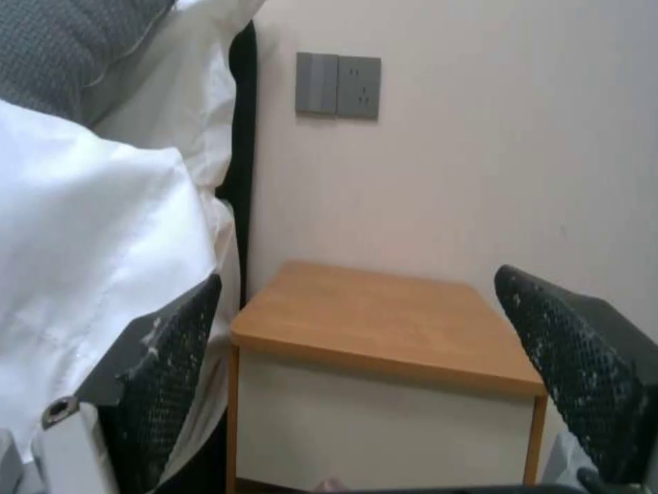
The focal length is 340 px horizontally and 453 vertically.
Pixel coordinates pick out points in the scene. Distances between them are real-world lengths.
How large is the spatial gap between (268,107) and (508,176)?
49.9cm

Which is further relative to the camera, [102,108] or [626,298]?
[626,298]

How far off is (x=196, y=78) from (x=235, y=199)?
197 mm

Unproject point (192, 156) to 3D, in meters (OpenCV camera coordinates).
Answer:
(-0.221, -0.109, 0.551)

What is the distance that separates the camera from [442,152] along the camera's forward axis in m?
0.69

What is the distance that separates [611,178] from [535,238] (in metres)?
0.16

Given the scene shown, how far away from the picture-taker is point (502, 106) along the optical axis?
66.3 centimetres

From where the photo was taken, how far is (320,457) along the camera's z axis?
446mm

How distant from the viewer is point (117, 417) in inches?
2.80

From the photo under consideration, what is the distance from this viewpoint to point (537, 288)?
106 millimetres

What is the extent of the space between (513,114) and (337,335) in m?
0.50

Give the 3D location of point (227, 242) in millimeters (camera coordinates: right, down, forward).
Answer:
(-161, -5, 542)

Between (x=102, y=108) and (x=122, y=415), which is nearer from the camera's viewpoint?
(x=122, y=415)

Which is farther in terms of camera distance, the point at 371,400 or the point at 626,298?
the point at 626,298

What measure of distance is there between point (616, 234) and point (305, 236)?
0.63 metres

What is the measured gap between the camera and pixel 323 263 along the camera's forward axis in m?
0.74

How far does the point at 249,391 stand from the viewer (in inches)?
17.48

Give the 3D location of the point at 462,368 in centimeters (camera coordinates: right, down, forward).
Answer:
(16.0, 10.9, 40.2)

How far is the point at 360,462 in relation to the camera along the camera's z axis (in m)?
0.44

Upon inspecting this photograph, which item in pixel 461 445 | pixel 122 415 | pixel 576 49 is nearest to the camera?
pixel 122 415

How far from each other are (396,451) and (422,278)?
0.34m

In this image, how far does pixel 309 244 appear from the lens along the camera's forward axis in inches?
29.11

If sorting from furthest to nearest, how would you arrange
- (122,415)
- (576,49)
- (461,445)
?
1. (576,49)
2. (461,445)
3. (122,415)
